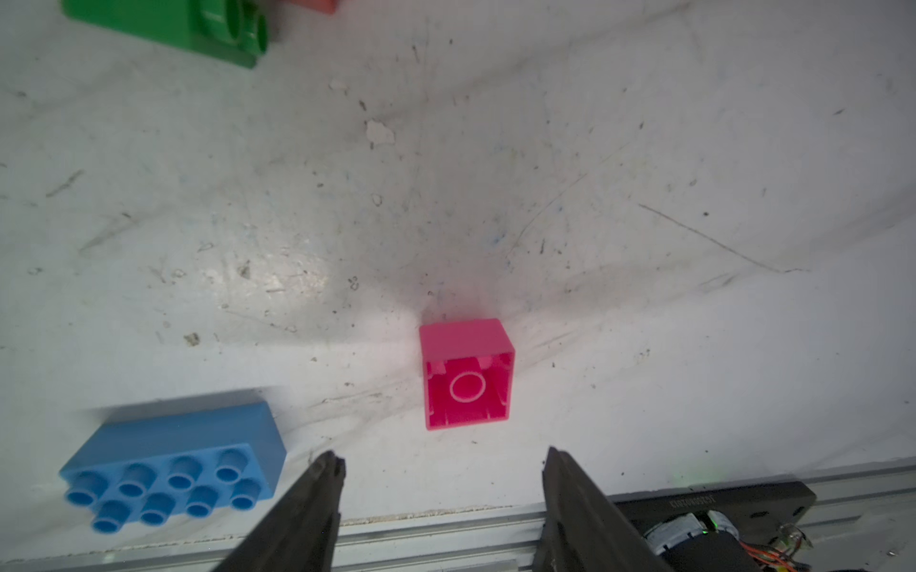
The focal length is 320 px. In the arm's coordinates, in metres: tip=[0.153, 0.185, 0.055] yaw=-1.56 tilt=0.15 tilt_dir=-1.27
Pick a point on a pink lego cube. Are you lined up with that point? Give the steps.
Pink lego cube: pixel (465, 376)
Going straight down, the gripper lands at: (439, 414)
Gap right in the picture ≈ 0.010 m
Gap up in the picture ≈ 0.011 m
Picture right, in the arm's axes = (cos(yaw), sin(yaw)) = (cos(-1.56), sin(-1.56)) = (0.011, -1.000)
Picture up, in the arm's axes = (-sin(yaw), cos(yaw)) = (1.000, 0.011)
Move = gap right * picture right + gap up * picture up = 0.010 * (0.011, -1.000) + 0.011 * (1.000, 0.011) = (0.011, -0.010) m
New position = tip + move = (0.153, 0.185) + (0.011, -0.010) = (0.164, 0.175) m
Distance to move = sqrt(0.011^2 + (-0.010)^2) = 0.015 m
Lined up (within 0.02 m)? 0.015 < 0.02, so yes
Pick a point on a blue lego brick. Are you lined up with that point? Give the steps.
Blue lego brick: pixel (174, 454)
Going straight down, the gripper lands at: (439, 414)
Gap right in the picture ≈ -0.095 m
Gap up in the picture ≈ -0.013 m
Picture right, in the arm's axes = (cos(yaw), sin(yaw)) = (cos(-1.56), sin(-1.56)) = (0.011, -1.000)
Picture up, in the arm's axes = (-sin(yaw), cos(yaw)) = (1.000, 0.011)
Move = gap right * picture right + gap up * picture up = -0.095 * (0.011, -1.000) + (-0.013) * (1.000, 0.011) = (-0.014, 0.095) m
New position = tip + move = (0.153, 0.185) + (-0.014, 0.095) = (0.139, 0.280) m
Distance to move = sqrt((-0.014)^2 + 0.095^2) = 0.096 m
Lined up (within 0.02 m)? 0.096 >= 0.02, so no
